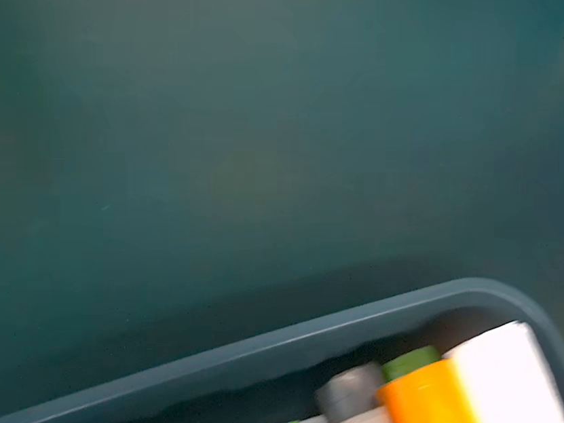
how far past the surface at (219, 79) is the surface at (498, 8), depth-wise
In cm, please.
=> Around 7.0 centimeters
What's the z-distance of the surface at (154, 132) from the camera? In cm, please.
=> Around 35.1 centimeters
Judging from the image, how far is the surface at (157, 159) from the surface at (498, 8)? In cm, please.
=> Around 34.1 centimeters
